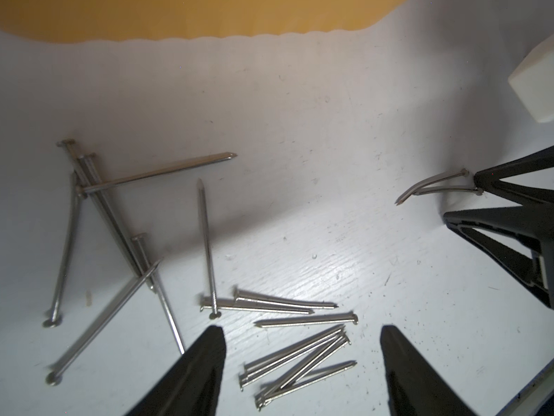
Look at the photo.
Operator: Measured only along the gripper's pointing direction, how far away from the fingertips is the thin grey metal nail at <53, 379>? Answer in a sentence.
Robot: It's 0.2 in.
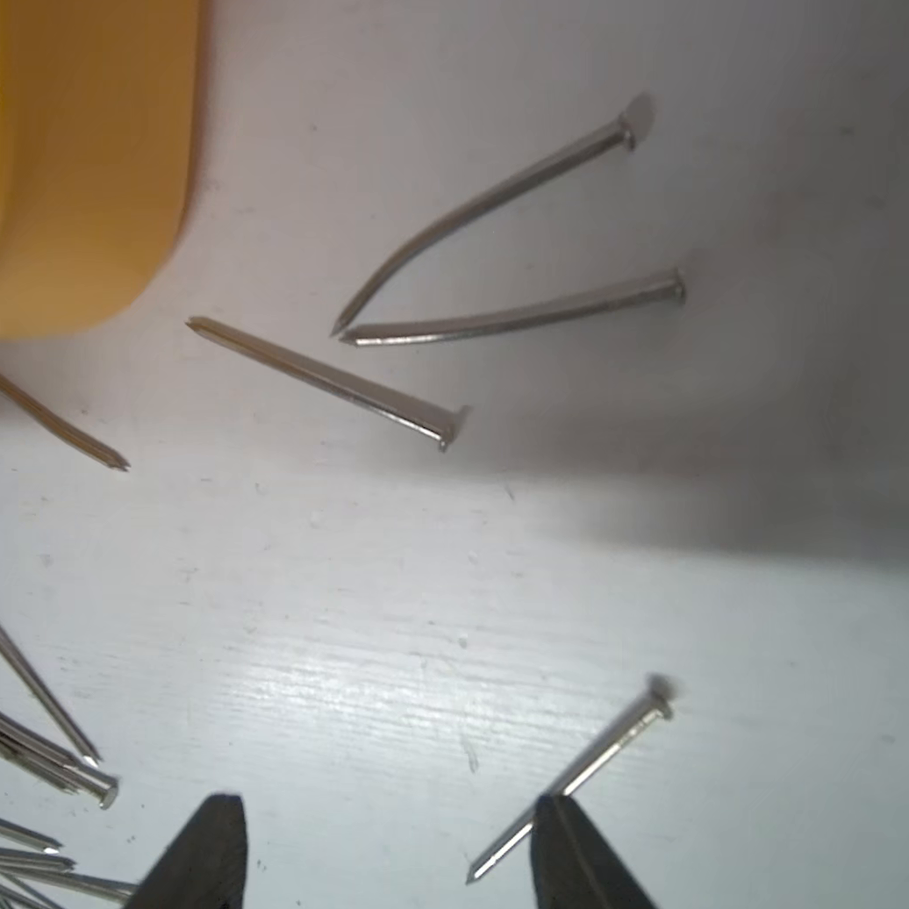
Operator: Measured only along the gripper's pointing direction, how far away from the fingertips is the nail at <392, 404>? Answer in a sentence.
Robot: It's 3.0 in.
